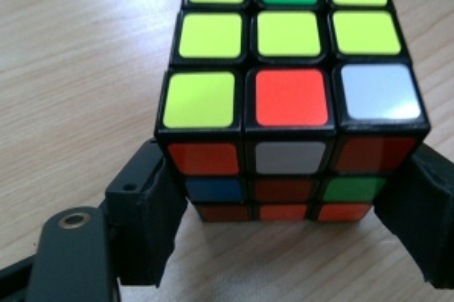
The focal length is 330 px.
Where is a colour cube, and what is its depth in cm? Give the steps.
Pixel: (293, 122)
Endpoints: (162, 94), (419, 94)
Apparent size = 419 − 162 = 257 px
Physical size ≈ 5.0 cm
Distance from the camera = focal length × physical size ÷ apparent size = 330 × 5.0 ÷ 257 = 6.4 cm
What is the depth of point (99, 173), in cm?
12.8
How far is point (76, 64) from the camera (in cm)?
16.1
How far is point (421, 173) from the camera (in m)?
0.071
